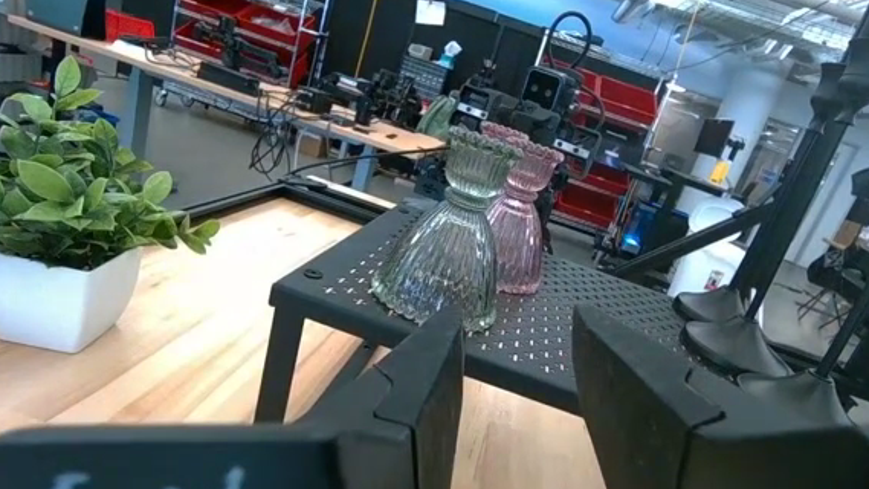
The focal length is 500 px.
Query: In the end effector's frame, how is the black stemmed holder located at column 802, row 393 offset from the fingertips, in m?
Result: right 0.176 m, down 0.120 m, forward 0.138 m
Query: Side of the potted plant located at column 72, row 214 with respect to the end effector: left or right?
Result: left
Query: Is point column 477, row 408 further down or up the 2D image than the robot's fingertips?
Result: down
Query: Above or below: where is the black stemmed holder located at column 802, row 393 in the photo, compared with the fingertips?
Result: below
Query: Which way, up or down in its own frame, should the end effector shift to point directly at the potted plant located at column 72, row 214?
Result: down
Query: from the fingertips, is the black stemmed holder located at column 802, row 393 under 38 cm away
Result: yes
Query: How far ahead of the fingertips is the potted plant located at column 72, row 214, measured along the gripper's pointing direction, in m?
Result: approx. 0.164 m
